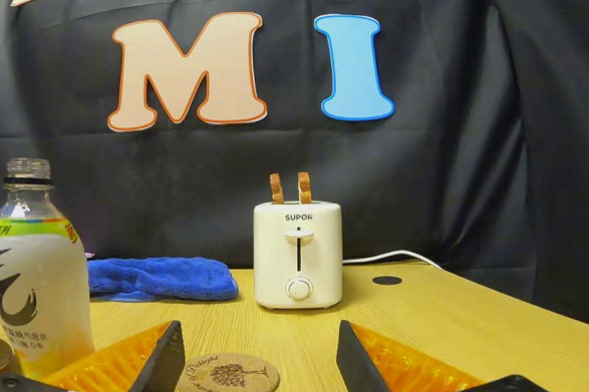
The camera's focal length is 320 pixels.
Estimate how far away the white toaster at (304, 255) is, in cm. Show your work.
True span: about 14.5 cm
Edge pixels: (254, 255), (341, 255)
Apparent span = 341 - 254 = 87 px
Distance from the camera = focal length * true span / apparent span = 320 * 14.5 / 87 = 53.3 cm
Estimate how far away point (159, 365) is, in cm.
10.8
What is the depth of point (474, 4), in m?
0.878
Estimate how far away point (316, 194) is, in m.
0.872
